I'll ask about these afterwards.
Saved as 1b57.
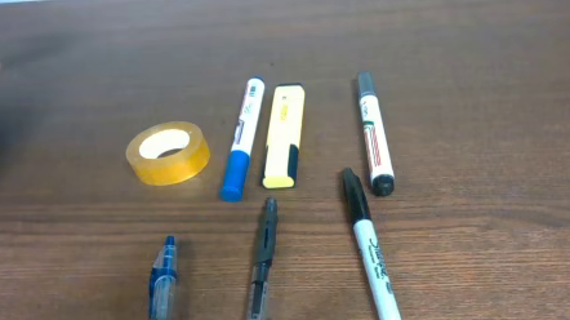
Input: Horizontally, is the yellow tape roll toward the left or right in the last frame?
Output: Left.
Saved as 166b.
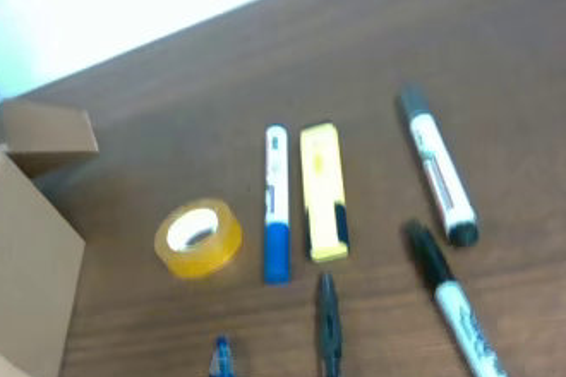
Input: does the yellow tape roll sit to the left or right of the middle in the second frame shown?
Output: Left.
